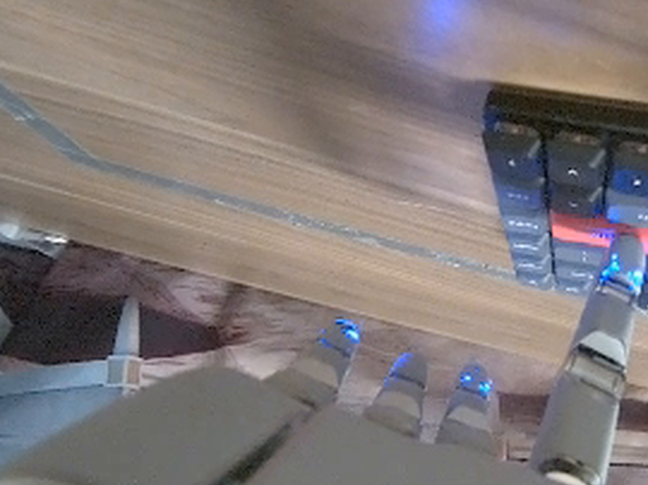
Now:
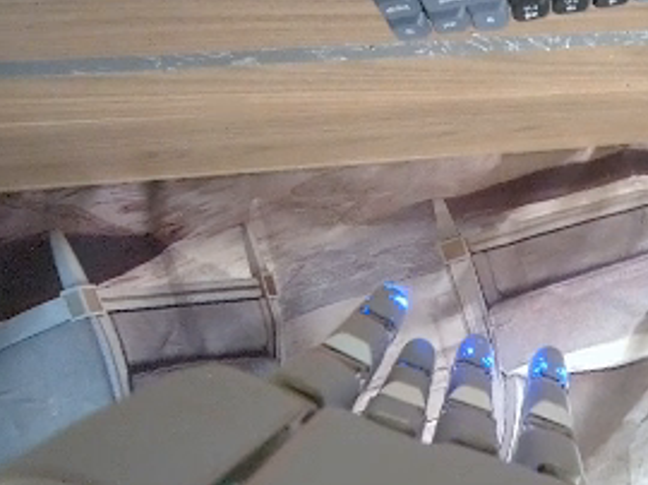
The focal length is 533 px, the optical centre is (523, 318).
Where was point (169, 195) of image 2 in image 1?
[247, 301]
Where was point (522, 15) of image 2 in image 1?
[644, 305]
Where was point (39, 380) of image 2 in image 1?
[44, 435]
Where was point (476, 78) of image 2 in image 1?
[571, 313]
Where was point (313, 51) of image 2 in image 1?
[431, 252]
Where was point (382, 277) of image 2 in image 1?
hidden
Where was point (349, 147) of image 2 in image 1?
[426, 318]
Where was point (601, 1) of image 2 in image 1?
out of view
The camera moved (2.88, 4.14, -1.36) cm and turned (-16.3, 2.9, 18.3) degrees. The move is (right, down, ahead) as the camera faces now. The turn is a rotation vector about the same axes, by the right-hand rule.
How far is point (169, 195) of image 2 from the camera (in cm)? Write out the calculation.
Same point in image 1: (247, 301)
Lens distortion: small, but non-square pixels can throw off triangulation
Estimated depth: about 52.6 cm
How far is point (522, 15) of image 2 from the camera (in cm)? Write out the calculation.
Same point in image 1: (644, 305)
Lens distortion: small, but non-square pixels can throw off triangulation
Estimated depth: about 24.6 cm
